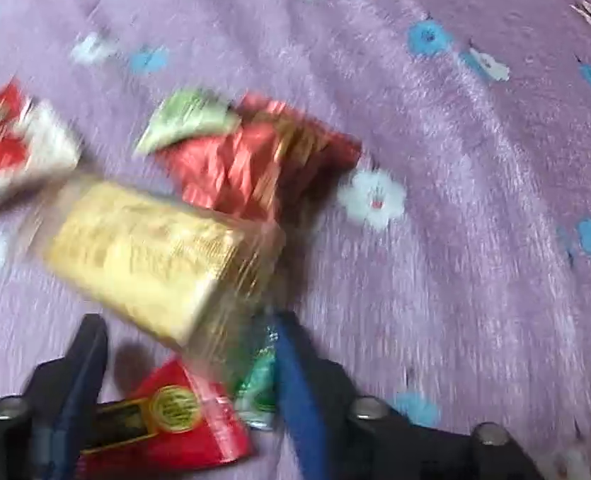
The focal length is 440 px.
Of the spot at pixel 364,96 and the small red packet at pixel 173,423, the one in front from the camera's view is the small red packet at pixel 173,423.
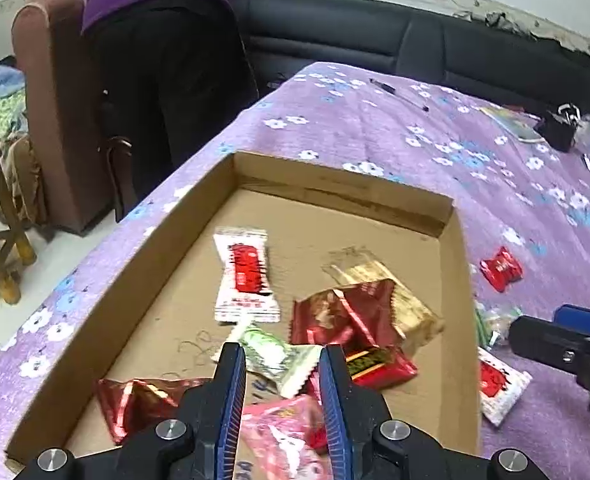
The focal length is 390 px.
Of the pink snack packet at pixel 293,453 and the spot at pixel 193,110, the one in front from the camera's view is the pink snack packet at pixel 293,453.
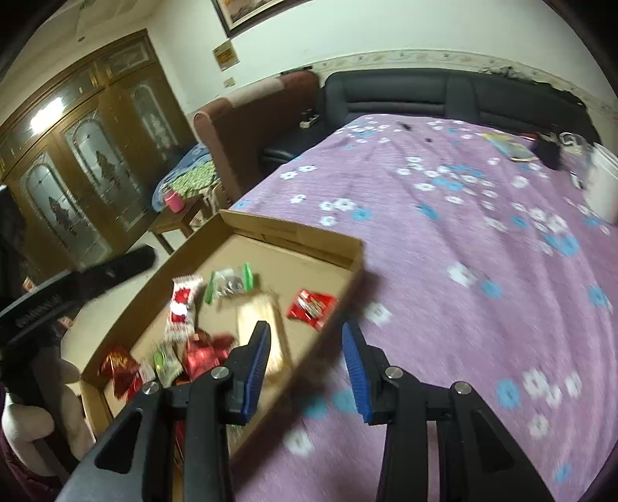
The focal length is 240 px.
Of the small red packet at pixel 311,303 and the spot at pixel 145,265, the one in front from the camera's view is the spot at pixel 145,265.
